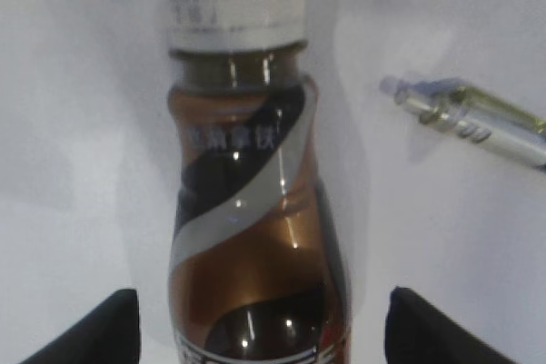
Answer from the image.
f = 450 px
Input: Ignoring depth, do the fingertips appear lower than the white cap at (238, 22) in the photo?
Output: yes
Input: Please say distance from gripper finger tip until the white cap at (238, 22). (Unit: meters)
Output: 0.075 m
